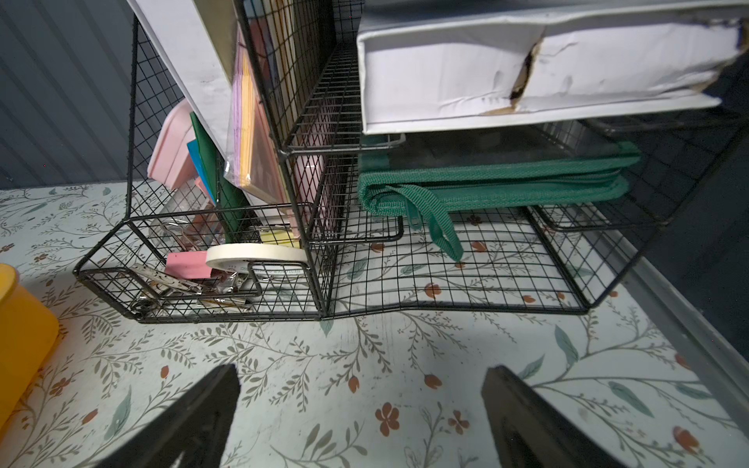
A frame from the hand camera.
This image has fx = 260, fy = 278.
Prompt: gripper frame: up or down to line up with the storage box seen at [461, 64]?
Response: up

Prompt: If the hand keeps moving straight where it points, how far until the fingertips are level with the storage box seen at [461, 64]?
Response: 0.081 meters

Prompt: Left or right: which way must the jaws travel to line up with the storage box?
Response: right

